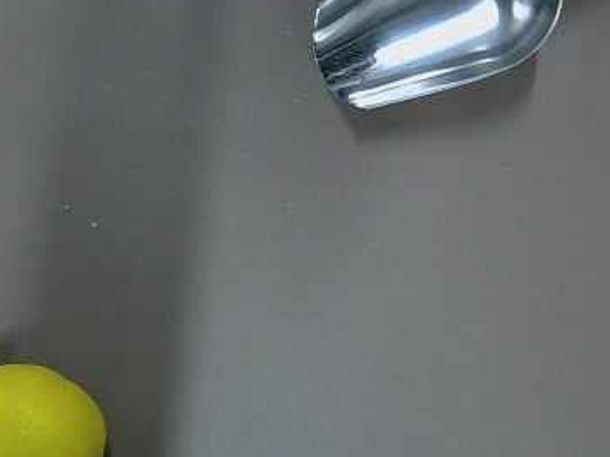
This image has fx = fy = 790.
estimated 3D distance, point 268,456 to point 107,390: 10 cm
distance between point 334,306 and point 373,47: 16 cm
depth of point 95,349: 49 cm
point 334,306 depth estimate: 49 cm
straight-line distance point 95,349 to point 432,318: 20 cm
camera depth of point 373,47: 47 cm
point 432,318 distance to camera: 49 cm
